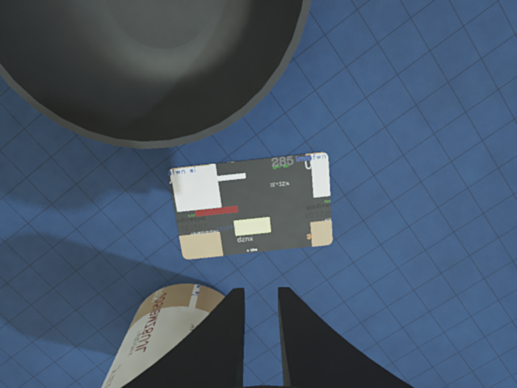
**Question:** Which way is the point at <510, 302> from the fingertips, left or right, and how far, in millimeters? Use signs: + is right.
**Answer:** 152

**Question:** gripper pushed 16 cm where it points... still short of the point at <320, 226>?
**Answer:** no

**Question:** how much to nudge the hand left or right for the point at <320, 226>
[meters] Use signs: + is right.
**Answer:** 0.034

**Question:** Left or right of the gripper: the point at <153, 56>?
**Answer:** left

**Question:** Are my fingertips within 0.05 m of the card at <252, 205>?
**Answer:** no

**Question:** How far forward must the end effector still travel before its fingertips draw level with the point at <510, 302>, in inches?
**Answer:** 3.1

